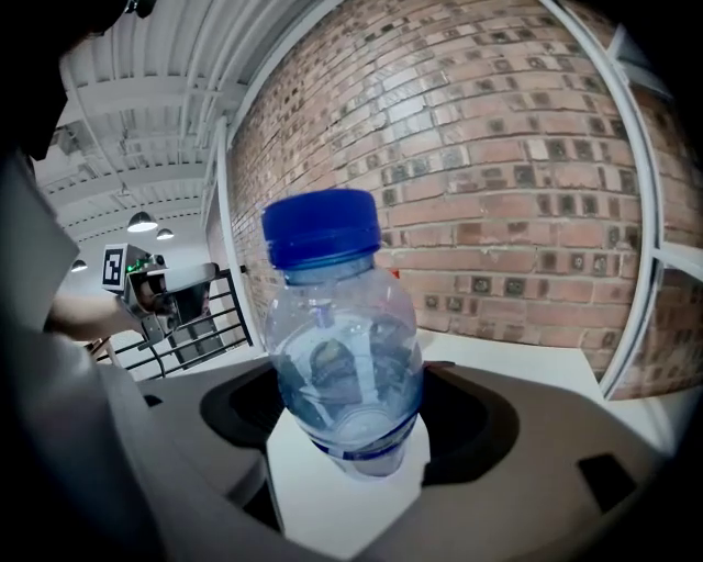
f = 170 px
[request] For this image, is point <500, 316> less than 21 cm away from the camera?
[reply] no
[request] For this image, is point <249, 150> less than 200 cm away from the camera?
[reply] yes
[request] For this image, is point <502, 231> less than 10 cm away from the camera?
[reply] no
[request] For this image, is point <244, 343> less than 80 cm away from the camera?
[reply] no
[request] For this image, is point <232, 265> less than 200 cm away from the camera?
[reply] yes
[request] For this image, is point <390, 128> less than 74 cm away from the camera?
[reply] yes
